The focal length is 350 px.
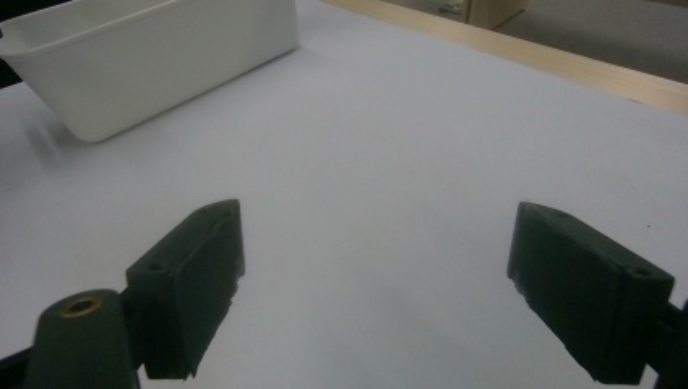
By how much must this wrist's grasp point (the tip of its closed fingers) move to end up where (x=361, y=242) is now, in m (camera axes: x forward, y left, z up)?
(0.124, -0.003, -0.026)

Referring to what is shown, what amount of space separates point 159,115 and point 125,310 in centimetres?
34.5

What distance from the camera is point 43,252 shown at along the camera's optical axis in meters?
0.256

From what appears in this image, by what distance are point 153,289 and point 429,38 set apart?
0.434 metres

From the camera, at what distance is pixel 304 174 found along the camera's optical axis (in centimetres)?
28.5

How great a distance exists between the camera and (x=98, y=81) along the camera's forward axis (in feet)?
1.006

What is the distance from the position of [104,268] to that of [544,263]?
0.884ft

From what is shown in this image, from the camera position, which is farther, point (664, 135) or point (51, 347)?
point (664, 135)

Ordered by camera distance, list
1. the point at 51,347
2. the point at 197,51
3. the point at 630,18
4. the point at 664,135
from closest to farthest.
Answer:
the point at 51,347
the point at 664,135
the point at 197,51
the point at 630,18

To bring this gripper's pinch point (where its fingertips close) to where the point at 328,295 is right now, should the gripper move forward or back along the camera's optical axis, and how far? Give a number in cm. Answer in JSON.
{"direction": "forward", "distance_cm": 10.1}

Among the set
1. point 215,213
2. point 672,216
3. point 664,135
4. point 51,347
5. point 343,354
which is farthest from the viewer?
point 664,135

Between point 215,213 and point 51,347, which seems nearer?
point 51,347

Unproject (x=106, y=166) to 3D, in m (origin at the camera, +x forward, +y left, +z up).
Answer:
(0.314, 0.213, 0.025)

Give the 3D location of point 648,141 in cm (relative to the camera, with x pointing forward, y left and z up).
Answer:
(27.2, -23.7, 4.1)

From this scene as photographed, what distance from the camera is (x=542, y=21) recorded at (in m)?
1.895

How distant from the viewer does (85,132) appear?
12.72 inches

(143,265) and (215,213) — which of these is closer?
(143,265)

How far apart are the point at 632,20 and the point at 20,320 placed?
251.3cm

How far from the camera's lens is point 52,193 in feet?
0.973

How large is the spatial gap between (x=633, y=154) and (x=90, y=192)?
17.09 inches

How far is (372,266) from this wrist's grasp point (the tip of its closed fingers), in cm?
11.9

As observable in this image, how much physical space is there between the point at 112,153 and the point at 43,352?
0.330 metres

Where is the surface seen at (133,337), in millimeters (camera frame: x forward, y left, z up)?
(66, 40, -27)

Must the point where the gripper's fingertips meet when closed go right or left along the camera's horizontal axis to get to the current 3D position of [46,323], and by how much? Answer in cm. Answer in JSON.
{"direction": "left", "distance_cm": 5.7}

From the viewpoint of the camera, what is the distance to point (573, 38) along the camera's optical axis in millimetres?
1750

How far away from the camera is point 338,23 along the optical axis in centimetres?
46.8

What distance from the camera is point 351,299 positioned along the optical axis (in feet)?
0.691
